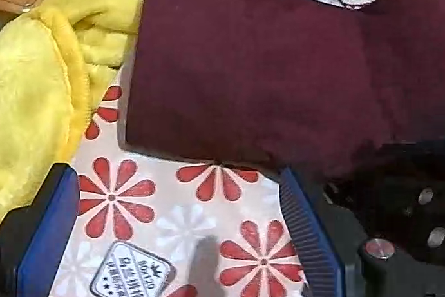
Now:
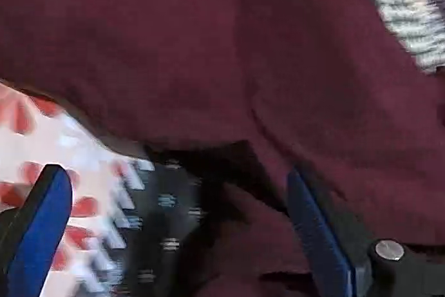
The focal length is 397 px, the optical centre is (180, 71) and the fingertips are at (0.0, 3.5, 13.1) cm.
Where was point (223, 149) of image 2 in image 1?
[388, 176]
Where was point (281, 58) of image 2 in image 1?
[415, 92]
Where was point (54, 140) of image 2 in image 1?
[260, 200]
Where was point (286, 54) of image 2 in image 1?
[417, 87]
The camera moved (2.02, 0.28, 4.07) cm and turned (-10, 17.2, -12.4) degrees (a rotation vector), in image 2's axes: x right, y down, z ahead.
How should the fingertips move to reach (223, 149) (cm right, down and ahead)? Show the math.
Match in image 1: (388, 176)
Lens distortion: too large to triangulate
Estimated depth ≈ 16.8 cm
Right of the camera = (x - centre x) × depth / focal length = (223 - 180) × 16.8 / 397 = 1.8 cm
Down from the camera = (y - centre y) × depth / focal length = (149 - 71) × 16.8 / 397 = 3.3 cm
Offset = (right, down, depth) - fingertips = (1.8, 3.3, 16.8) - (0.0, 3.5, 13.1) = (1.8, -0.2, 3.7) cm
Between the fingers? no
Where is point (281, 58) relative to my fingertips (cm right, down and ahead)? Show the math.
Match in image 1: (415, 92)
Lens distortion: too large to triangulate
Estimated depth ≈ 20.2 cm
Right of the camera ≈ 5.3 cm
Down from the camera ≈ -0.6 cm
Offset = (right, down, depth) - fingertips = (5.3, -0.6, 20.2) - (0.0, 3.5, 13.1) = (5.3, -4.1, 7.1) cm
Between the fingers? no
